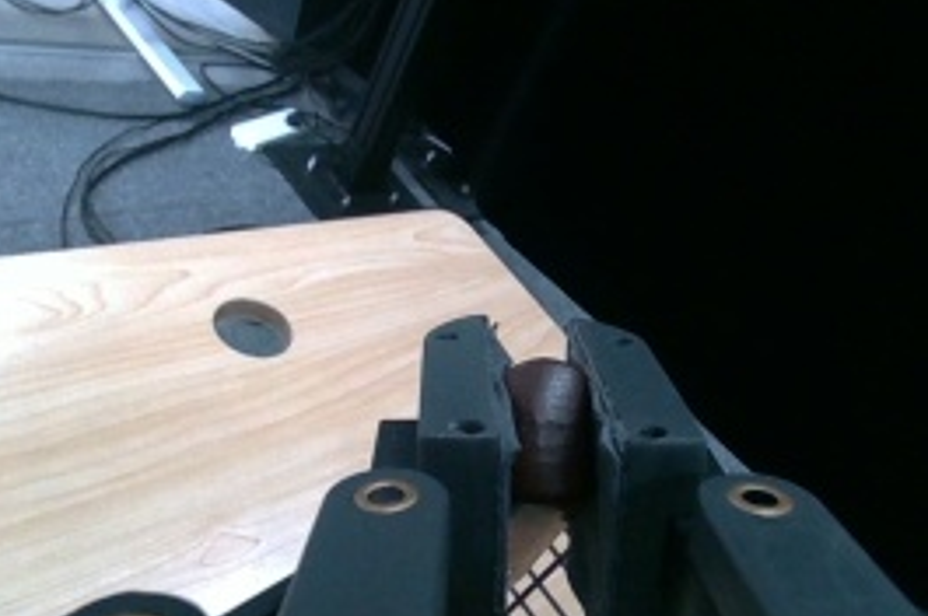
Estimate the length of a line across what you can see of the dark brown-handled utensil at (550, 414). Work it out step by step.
Physical span ≈ 2.0 cm
Edges: (547, 358), (557, 504)
Apparent span = √((557 - 547)² + (504 - 358)²) = 146 px
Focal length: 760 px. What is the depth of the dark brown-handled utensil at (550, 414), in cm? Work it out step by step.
Distance from the camera = focal length × physical span / apparent span = 760 × 2.0 / 146 = 10.4 cm
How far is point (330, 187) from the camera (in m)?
1.715
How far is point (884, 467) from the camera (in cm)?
113.7
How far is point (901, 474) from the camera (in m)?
1.122
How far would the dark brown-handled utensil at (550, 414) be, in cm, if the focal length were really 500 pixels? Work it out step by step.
Distance from the camera = focal length × physical span / apparent span = 500 × 2.0 / 146 = 6.8 cm
